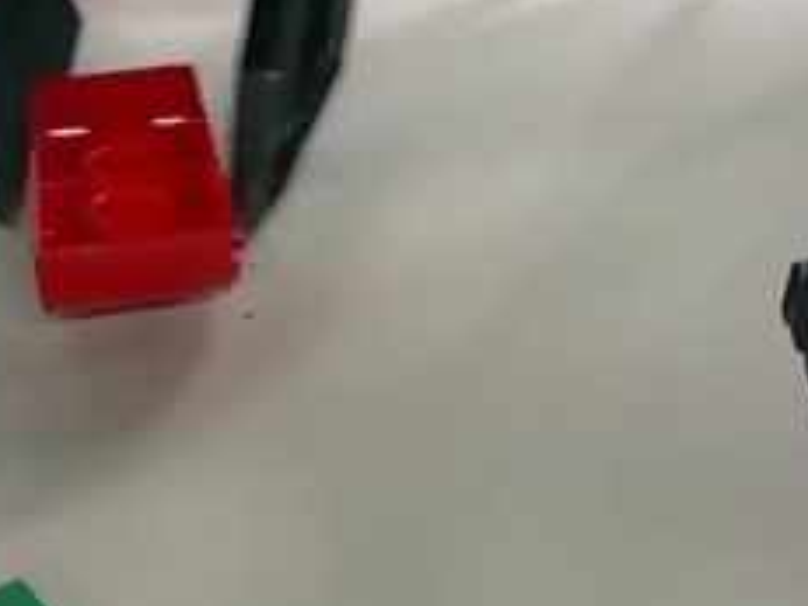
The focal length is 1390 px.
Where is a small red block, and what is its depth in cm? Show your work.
Pixel: (134, 222)
Endpoints: (34, 200), (225, 176)
Size in the image = √((225 - 34)² + (200 - 176)²) = 193 px
Actual size ≈ 3.2 cm
Distance = focal length × actual size / size in the image = 1390 × 3.2 / 193 = 23.0 cm
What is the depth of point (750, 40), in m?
0.305
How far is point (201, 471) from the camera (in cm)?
19.9
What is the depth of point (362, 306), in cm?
22.7
